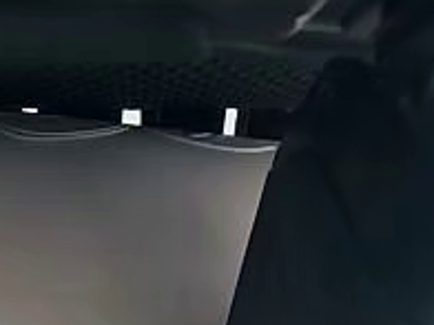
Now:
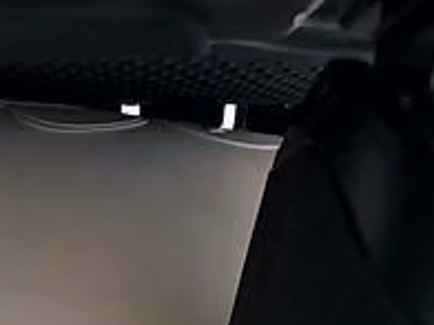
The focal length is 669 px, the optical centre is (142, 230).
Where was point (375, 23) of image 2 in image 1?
on the gripper
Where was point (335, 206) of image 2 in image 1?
on the gripper
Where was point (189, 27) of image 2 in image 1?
on the gripper
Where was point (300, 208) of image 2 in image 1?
on the gripper
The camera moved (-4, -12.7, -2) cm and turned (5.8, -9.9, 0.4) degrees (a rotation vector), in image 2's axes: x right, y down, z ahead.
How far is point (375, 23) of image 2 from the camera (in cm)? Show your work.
In image 1: it moves with the camera, so can't triangulate
Depth by eye ≈ 6.0 cm
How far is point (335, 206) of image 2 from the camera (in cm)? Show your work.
In image 1: it moves with the camera, so can't triangulate
Depth by eye ≈ 6.1 cm
